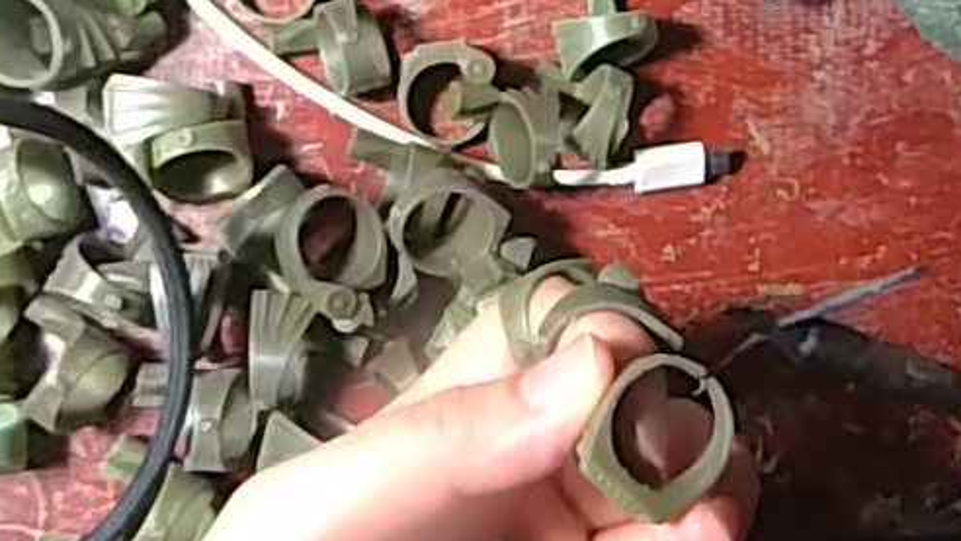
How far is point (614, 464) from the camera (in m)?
0.179
